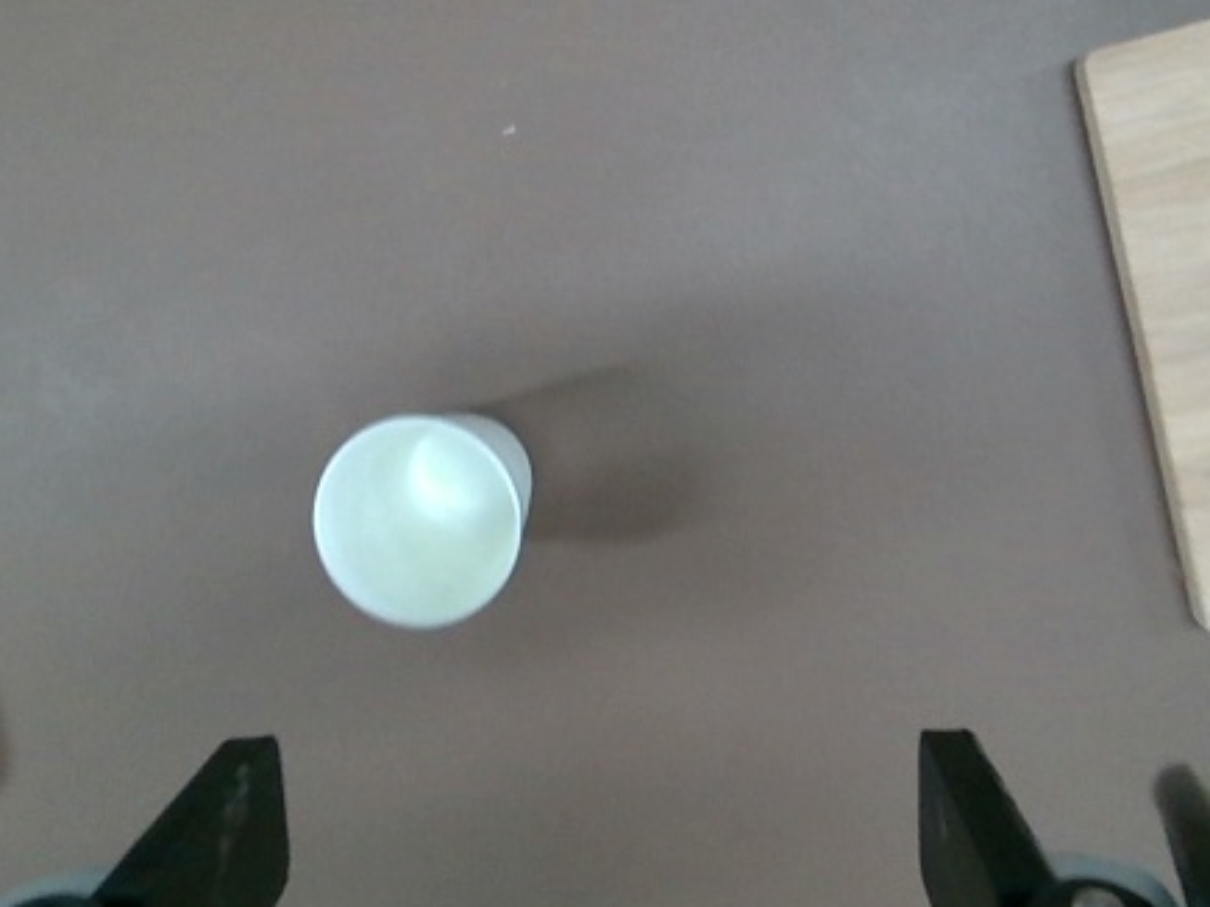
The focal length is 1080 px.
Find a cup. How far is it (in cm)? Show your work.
Position in the image: (421, 504)
Edge pixels: (421, 415), (421, 627)
Span in the image = 627 − 415 = 212 px
Physical span ≈ 8.2 cm
Distance from the camera = focal length × physical span ÷ span in the image = 1080 × 8.2 ÷ 212 = 41.8 cm
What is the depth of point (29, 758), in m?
0.503
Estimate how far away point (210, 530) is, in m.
0.484
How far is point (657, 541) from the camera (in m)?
0.463
